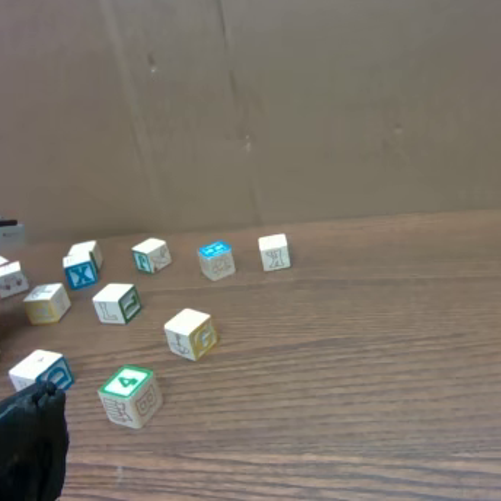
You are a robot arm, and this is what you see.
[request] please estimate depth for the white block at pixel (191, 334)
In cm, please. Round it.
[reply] approximately 39 cm
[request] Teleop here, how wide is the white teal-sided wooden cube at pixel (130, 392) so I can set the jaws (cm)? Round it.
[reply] approximately 5 cm
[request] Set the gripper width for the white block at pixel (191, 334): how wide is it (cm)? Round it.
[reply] approximately 4 cm
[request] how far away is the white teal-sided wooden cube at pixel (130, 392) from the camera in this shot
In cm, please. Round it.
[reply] approximately 33 cm
